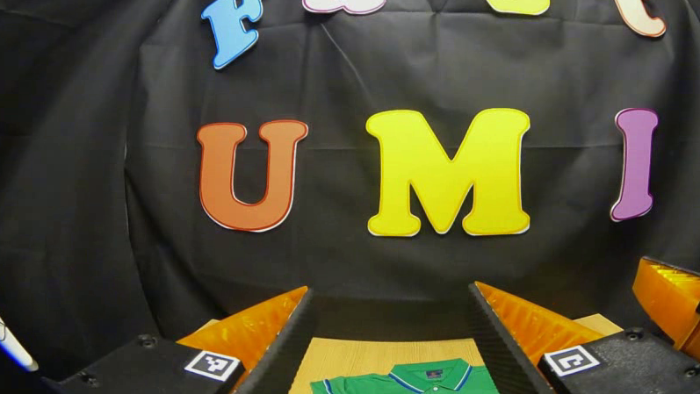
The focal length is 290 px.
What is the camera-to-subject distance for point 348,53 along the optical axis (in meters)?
0.487

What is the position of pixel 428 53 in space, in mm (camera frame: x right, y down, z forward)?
(145, -314, 463)

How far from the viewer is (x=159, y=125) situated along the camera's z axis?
0.576m

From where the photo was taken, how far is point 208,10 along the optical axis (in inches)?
19.94

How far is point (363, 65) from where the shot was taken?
48.7 cm

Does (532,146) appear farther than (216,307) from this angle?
No

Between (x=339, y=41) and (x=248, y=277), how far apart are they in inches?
24.06

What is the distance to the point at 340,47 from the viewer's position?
19.18 inches

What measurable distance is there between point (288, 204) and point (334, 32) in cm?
40.7

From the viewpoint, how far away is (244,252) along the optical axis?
0.588 m

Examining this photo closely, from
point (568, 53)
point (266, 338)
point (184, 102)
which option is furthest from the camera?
point (184, 102)

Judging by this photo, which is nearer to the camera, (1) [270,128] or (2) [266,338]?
(2) [266,338]

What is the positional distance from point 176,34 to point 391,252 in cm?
82.7

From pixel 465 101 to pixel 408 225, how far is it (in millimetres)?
291

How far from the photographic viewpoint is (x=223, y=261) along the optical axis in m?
0.604

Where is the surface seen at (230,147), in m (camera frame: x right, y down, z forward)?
(-0.258, -0.109, 0.555)

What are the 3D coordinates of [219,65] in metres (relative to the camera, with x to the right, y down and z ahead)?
(-0.313, -0.319, 0.525)

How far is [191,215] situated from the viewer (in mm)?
598

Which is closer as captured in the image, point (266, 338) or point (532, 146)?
point (266, 338)

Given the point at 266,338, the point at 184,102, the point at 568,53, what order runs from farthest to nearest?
the point at 184,102
the point at 568,53
the point at 266,338

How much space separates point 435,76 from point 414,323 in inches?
23.38

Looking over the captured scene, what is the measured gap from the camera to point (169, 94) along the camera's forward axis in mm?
560

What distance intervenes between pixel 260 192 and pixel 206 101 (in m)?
0.271
